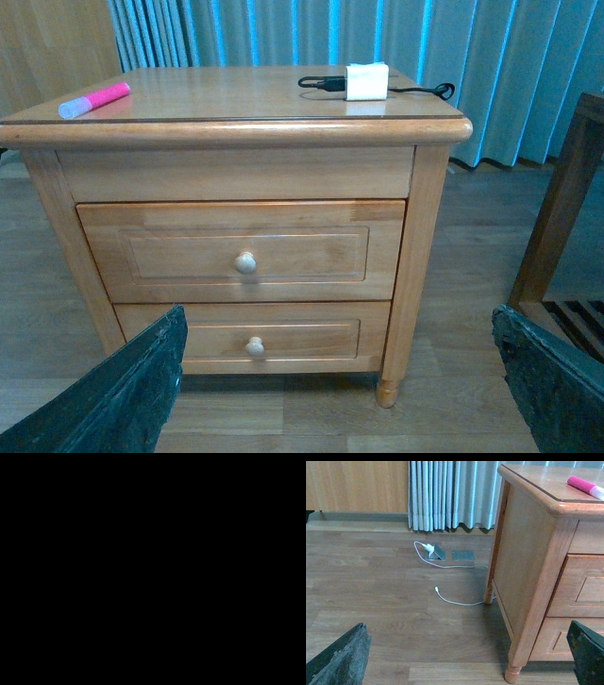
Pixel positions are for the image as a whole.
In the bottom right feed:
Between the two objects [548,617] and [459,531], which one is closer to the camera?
[548,617]

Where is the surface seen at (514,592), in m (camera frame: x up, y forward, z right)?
(-0.052, 0.631, 0.155)

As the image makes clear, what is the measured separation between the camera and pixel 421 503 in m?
1.465

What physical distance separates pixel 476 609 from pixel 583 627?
87.0 cm

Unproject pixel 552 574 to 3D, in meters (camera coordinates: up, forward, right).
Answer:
(-0.004, 0.465, 0.184)

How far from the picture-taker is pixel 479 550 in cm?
141.4

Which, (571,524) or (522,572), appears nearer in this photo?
(571,524)

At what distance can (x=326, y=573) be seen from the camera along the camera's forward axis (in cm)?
109.1

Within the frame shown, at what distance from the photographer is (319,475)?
142.8cm

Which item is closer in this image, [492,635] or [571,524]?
[571,524]

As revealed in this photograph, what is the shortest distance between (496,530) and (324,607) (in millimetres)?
704

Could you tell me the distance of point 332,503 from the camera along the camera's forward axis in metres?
1.525

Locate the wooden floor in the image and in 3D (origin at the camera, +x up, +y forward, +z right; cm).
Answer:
[369, 592], at (-8.4, 99.2, -35.9)

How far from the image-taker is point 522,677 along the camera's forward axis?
0.695 metres

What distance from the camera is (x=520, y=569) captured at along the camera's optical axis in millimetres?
586

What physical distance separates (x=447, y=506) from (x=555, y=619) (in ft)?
3.729

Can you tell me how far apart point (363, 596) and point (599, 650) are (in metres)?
0.987

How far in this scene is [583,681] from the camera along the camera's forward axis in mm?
89
